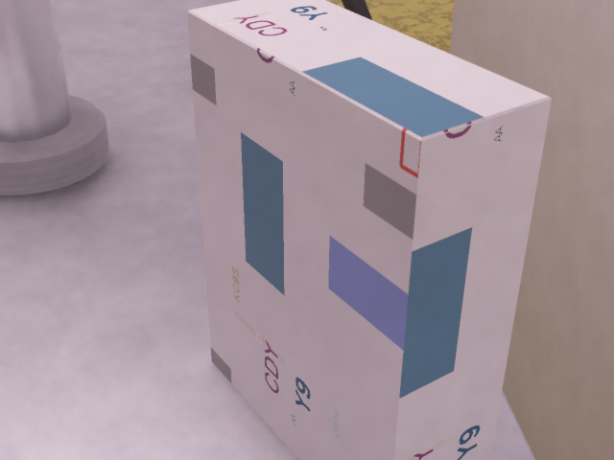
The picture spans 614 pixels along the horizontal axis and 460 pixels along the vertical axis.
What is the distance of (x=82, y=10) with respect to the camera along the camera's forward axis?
3.362 ft

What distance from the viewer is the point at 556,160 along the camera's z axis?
3.590 ft

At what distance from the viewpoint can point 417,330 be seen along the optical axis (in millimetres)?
311

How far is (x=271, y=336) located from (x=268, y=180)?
0.084 metres

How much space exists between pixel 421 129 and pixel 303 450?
202 mm

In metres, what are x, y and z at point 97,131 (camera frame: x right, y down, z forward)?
(-0.163, -0.077, 0.664)

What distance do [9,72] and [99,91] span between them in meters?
0.202

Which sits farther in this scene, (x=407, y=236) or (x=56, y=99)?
(x=56, y=99)

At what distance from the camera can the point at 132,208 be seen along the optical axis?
628 mm

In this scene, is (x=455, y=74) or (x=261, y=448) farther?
(x=261, y=448)

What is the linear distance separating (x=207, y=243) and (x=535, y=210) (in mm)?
826

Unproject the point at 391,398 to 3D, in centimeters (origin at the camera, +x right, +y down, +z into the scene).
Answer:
(3.3, 6.5, 32.9)

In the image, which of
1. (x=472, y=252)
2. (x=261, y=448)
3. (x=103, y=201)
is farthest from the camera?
(x=103, y=201)

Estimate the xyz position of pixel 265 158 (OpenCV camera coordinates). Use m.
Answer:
(-0.017, -0.030, 0.356)

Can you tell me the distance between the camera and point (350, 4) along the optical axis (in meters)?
0.465

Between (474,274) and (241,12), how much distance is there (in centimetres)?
15.4

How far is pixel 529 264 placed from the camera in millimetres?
1213

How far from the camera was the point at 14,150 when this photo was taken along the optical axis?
2.064 feet

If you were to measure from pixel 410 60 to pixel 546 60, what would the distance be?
2.766 feet

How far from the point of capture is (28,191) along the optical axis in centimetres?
63.6

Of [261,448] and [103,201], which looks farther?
[103,201]

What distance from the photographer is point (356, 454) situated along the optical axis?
1.208 ft

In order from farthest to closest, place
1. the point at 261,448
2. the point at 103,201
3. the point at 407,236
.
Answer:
the point at 103,201 > the point at 261,448 > the point at 407,236
